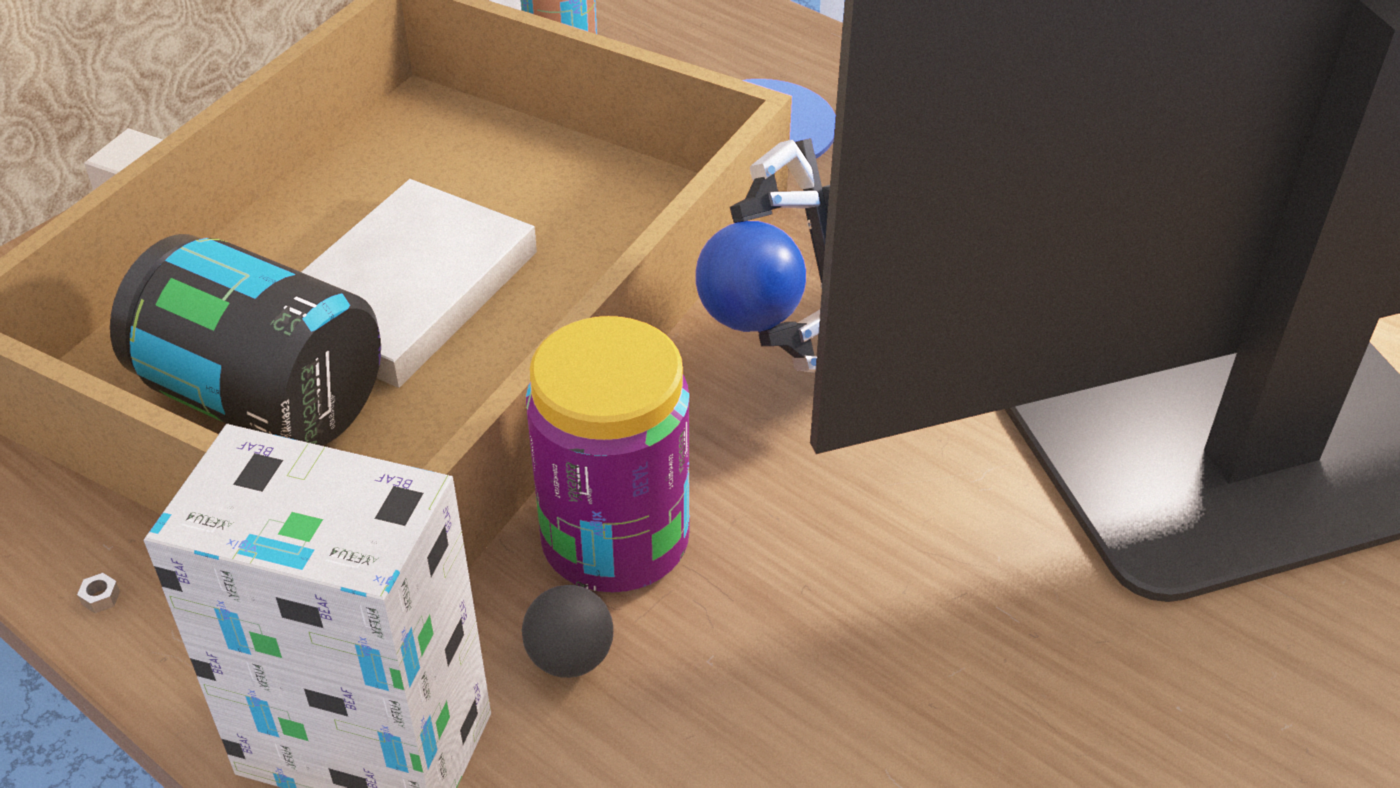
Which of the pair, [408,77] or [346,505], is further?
[408,77]

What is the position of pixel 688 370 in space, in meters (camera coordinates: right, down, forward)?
(-0.007, -0.013, 0.878)

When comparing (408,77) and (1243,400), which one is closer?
(1243,400)

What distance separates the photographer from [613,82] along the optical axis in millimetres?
991

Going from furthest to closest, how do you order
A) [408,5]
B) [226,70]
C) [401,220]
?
[226,70], [408,5], [401,220]

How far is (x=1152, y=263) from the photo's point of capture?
70.6 centimetres

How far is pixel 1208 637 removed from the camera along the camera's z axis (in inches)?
29.43

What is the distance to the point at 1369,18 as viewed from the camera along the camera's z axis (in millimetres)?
627

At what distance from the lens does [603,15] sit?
1.145 m

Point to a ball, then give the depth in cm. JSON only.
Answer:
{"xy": [567, 631], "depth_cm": 70.1}

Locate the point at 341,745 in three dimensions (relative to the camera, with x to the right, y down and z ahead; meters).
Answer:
(-0.149, 0.146, 0.643)

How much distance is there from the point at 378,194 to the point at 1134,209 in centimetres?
50.4

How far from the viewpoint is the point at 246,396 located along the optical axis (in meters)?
0.775

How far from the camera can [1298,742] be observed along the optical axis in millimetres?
706

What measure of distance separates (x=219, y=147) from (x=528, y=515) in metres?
0.321

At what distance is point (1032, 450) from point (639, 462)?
0.805 ft

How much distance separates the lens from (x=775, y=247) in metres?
0.768

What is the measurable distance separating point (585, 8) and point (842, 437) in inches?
17.35
